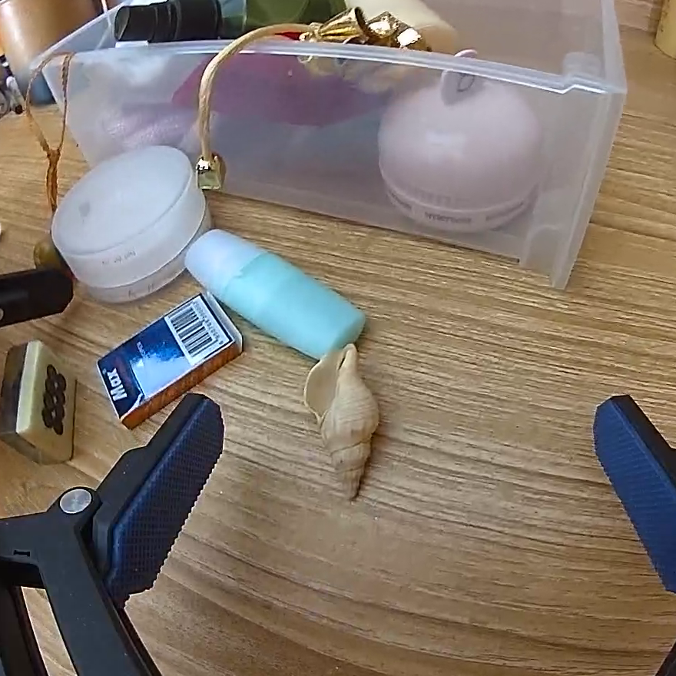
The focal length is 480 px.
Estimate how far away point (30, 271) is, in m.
0.136
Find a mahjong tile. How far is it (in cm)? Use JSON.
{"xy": [34, 404], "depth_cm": 10.8}
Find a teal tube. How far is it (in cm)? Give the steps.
Pixel: (284, 300)
Endpoints: (252, 325), (291, 263)
Size in the image = √((291 - 252)² + (325 - 263)²) = 73 px
True size ≈ 2.4 cm
Distance from the camera = focal length · true size / size in the image = 480 · 2.4 / 73 = 15.8 cm
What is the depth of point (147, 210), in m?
0.152
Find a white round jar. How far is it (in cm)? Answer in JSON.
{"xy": [130, 223], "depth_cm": 14.8}
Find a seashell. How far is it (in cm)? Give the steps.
Pixel: (346, 415)
Endpoints: (318, 433), (379, 410)
Size in the image = √((379 - 318)² + (433 - 410)²) = 65 px
True size ≈ 1.7 cm
Distance from the camera = focal length · true size / size in the image = 480 · 1.7 / 65 = 12.6 cm
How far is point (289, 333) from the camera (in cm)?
14.1
